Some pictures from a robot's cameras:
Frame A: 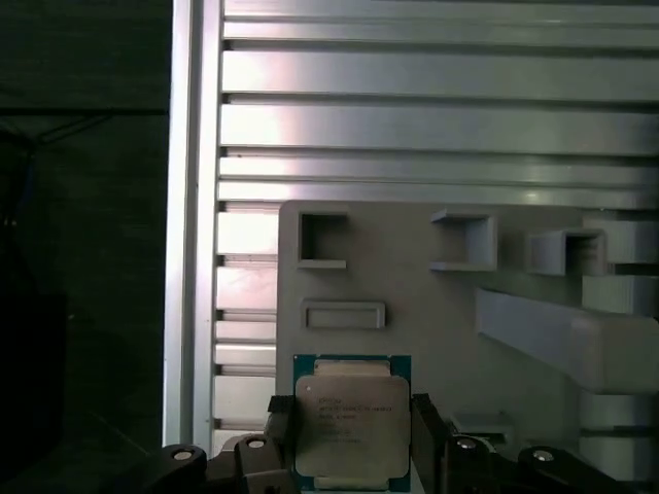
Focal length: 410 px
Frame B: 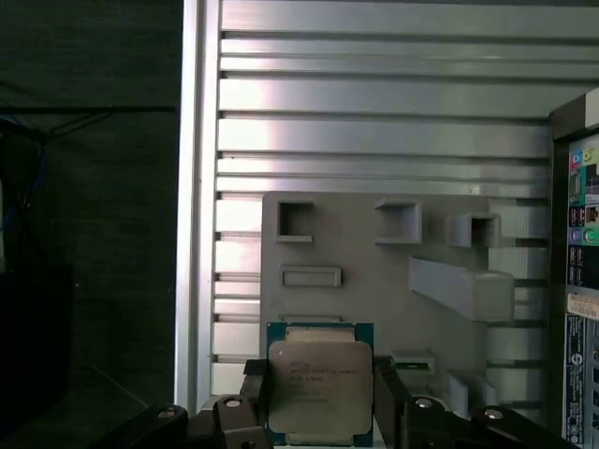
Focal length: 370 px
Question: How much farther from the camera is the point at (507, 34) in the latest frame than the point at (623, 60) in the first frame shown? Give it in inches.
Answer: 2.6

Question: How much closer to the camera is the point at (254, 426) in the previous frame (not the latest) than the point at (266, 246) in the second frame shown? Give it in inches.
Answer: 2.4

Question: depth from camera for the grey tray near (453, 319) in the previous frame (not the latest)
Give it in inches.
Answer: 11.5

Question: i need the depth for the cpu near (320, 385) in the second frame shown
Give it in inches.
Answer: 5.9

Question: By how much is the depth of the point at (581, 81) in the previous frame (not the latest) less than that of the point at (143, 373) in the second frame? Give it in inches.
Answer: 35.7

